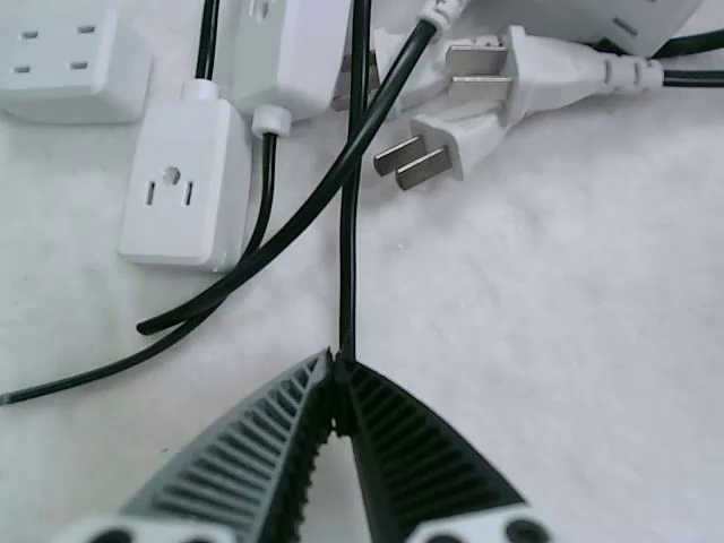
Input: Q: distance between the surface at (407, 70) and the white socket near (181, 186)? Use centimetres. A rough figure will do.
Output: 6 centimetres.
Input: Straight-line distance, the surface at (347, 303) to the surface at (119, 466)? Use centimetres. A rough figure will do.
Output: 8 centimetres.
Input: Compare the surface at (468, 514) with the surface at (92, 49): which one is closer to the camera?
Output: The surface at (468, 514).
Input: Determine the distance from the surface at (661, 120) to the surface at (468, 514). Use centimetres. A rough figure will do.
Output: 10 centimetres.
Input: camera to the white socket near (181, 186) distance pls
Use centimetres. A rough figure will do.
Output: 13 centimetres.
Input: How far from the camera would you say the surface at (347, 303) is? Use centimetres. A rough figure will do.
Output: 12 centimetres.
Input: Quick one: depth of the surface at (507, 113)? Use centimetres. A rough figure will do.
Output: 12 centimetres.
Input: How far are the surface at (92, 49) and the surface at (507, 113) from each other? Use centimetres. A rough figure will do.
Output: 11 centimetres.
